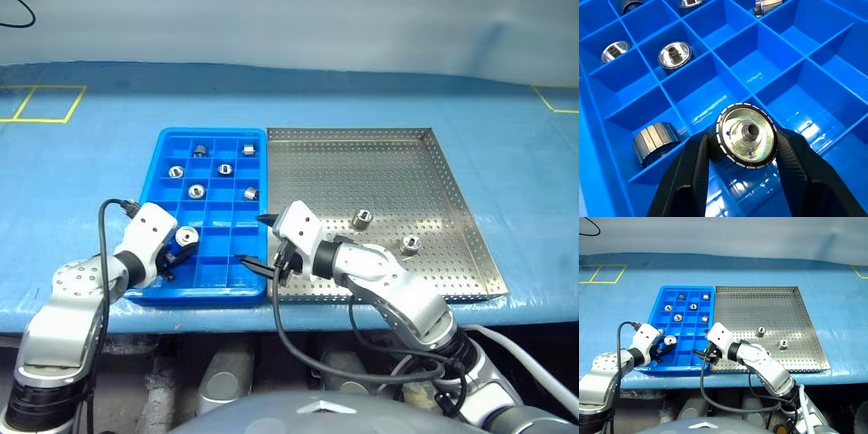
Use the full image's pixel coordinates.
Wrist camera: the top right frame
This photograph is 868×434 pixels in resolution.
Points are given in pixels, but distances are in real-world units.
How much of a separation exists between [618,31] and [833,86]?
22.0 centimetres

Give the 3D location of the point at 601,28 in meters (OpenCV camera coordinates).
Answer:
(-0.130, -0.086, 0.188)

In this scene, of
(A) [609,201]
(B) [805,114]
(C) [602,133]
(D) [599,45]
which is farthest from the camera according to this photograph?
(D) [599,45]

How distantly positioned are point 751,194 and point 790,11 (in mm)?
176

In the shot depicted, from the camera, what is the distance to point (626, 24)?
19.8 cm

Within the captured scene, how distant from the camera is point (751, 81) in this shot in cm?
18.1

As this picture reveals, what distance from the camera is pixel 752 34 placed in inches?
6.87

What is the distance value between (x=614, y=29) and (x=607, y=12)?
0.124ft

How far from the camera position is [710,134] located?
0.102 m

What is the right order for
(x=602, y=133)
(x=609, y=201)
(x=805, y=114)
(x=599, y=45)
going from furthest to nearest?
(x=599, y=45), (x=805, y=114), (x=602, y=133), (x=609, y=201)

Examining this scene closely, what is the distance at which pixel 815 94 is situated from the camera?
15.4cm

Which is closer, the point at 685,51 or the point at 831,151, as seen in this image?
the point at 831,151

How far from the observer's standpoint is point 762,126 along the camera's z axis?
0.334 ft

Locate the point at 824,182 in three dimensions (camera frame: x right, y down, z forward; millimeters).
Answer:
(35, 26, 63)

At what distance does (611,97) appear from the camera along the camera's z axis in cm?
17.7

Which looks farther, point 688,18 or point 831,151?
point 688,18

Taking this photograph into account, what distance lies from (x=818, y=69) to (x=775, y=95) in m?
0.040

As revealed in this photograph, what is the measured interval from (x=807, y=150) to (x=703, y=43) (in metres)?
0.133

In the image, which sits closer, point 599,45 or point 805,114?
point 805,114

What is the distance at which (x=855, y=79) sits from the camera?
0.532 ft

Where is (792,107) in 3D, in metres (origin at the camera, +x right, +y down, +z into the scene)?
(0.061, -0.002, 0.158)

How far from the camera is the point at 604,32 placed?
19.0 cm

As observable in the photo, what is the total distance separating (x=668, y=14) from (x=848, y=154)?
22.6 centimetres
